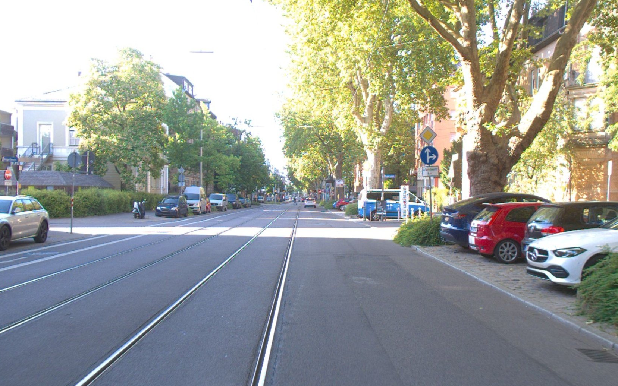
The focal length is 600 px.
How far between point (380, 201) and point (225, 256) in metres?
24.2

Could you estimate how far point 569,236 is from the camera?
9924 mm

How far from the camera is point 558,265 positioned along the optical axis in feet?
31.4

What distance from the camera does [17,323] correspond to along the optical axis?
7.45 m

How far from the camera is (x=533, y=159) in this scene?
37570 mm

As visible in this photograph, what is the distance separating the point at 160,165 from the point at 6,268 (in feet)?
148

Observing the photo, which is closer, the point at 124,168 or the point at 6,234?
the point at 6,234

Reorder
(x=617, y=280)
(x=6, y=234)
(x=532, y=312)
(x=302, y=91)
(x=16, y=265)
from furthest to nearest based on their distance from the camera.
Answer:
(x=302, y=91) > (x=6, y=234) > (x=16, y=265) > (x=532, y=312) > (x=617, y=280)

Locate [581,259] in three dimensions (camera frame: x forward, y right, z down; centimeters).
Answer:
(942, 430, 100)

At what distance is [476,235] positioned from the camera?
14906 millimetres

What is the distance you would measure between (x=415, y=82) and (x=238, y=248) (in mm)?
38872

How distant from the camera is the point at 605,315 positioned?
7.81 metres

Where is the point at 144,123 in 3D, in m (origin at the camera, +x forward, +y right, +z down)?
(52.53, -14.26, -5.73)

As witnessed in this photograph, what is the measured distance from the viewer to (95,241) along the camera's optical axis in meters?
21.5

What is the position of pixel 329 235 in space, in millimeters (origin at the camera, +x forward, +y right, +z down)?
(23861, 809, 1606)

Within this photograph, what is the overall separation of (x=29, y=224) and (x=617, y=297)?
670 inches

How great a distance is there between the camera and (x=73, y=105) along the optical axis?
53583mm

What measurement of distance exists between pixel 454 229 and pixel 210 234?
1107 centimetres

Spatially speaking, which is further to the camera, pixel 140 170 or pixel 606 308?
pixel 140 170

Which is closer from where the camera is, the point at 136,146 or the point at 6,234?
the point at 6,234

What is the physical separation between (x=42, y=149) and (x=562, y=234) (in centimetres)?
5665

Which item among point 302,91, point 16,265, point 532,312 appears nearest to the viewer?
point 532,312

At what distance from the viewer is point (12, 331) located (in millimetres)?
6958
